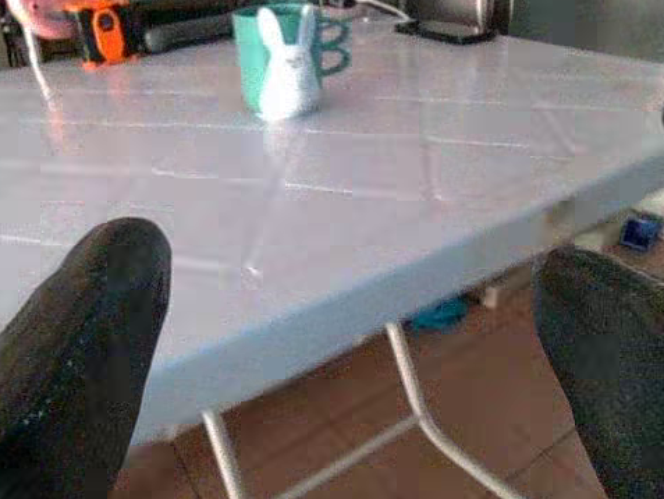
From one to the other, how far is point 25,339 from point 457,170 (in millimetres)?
404

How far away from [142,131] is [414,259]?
0.32m

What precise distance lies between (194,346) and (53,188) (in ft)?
0.77

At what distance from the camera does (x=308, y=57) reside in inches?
19.23

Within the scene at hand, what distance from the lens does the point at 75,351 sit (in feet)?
0.21

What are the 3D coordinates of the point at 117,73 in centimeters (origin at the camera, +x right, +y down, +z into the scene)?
(-28.7, -23.5, 72.7)

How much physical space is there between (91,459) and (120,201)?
14.19 inches

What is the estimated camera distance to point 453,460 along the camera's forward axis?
3.381ft

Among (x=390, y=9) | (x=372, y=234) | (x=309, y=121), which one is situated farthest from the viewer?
(x=390, y=9)

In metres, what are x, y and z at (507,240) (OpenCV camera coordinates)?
(0.116, -0.006, 0.377)

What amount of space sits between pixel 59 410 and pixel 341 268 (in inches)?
10.57

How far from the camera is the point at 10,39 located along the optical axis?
802 mm

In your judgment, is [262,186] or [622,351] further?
[262,186]

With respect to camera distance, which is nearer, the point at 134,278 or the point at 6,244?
the point at 134,278

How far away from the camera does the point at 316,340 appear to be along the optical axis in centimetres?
30.5

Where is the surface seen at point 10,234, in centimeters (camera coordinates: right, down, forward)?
(-21.8, -1.0, 37.0)

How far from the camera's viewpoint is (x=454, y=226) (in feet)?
1.21

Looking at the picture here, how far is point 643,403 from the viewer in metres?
0.07

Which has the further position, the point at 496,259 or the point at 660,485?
the point at 496,259

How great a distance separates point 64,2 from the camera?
2.533ft

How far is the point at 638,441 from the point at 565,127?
489mm

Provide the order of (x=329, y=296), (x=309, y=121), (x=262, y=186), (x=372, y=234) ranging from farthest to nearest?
(x=309, y=121) → (x=262, y=186) → (x=372, y=234) → (x=329, y=296)

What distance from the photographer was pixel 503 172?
439 mm
